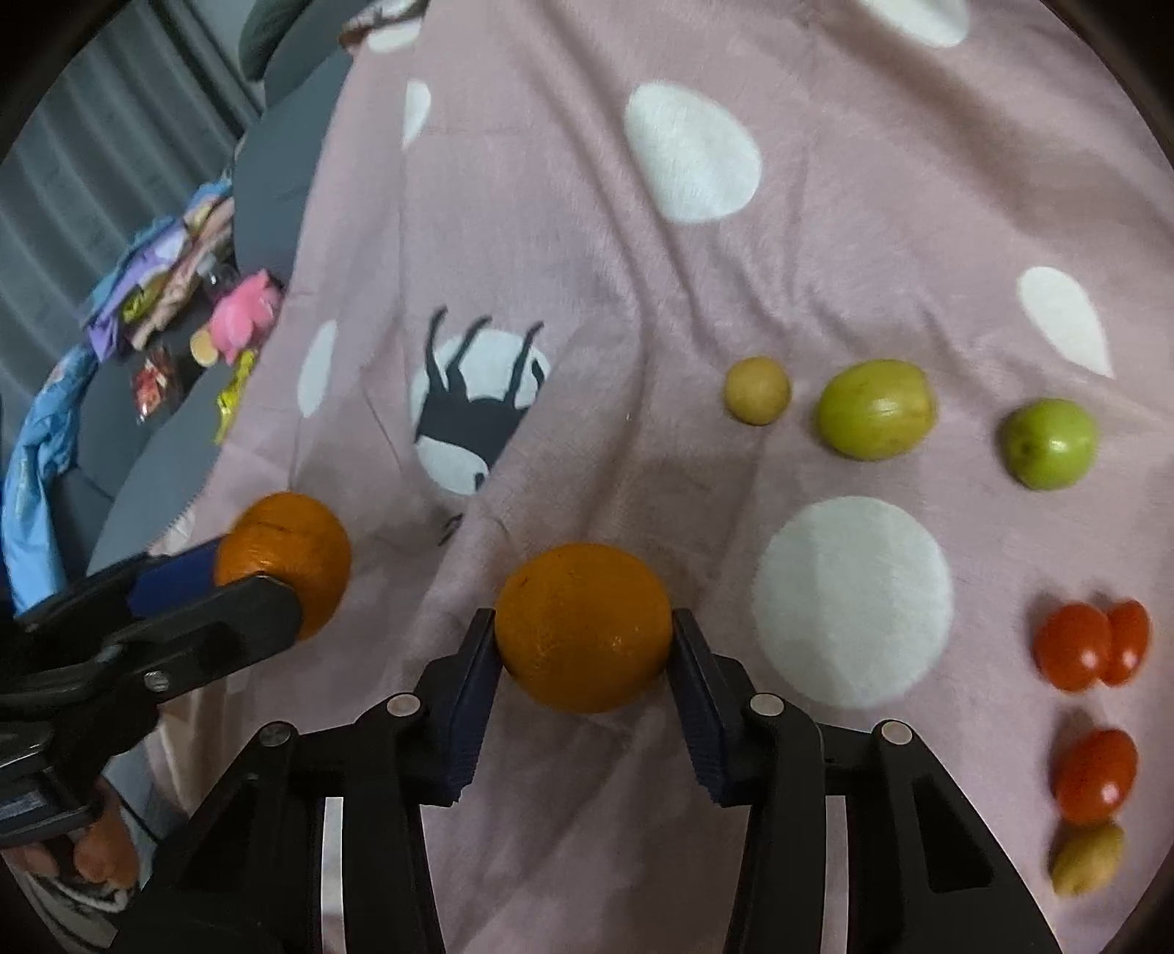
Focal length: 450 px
Input: Horizontal position check: is the yellow-green fruit seen at (878, 409) right or left of the orange seen at (585, 617) in the image?
Output: right
Input: In this photo, would you say the cloth seen at (658, 194) is down or up from the yellow-green fruit seen at (878, 409)?
Output: up
Input: Answer up or down. In the frame, which way is the yellow-green fruit seen at (878, 409) from the orange seen at (585, 617)?
Output: up
Input: Toward which side of the frame must the cloth seen at (658, 194) be moved to get to the yellow-green fruit seen at (878, 409)? Say left or right.
Output: right
Input: Would the robot find the orange seen at (585, 617) too wide for its fingers, which open to 30 mm? Answer yes or no.
Output: Yes.
Input: From where the camera sits, is the cloth seen at (658, 194) farther or closer than the orange seen at (585, 617)?
Output: farther
